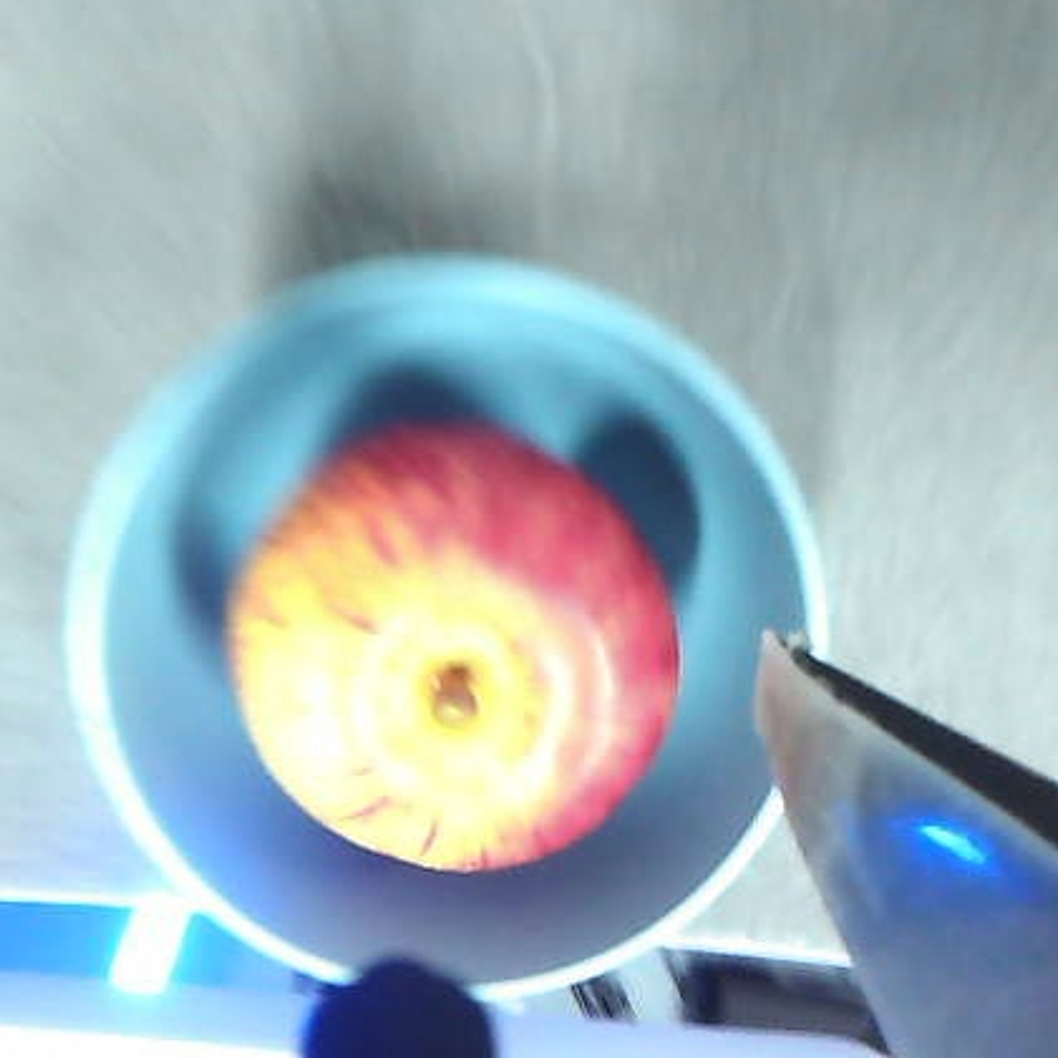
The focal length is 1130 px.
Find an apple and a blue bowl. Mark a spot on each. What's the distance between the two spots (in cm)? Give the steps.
Apple: pixel (459, 646), depth ≈ 18.0 cm
Blue bowl: pixel (139, 681), depth ≈ 20.1 cm
Difference in the image plane ≈ 5.6 cm
Depth difference = 20.1 − 18.0 = 2.1 cm
Straight-line distance = √(difference in the image plane² + depth difference²) = √(5.6² + 2.1²) = 6.0 cm
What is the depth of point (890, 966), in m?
0.089
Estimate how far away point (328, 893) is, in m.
0.206
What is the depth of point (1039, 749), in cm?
24.5
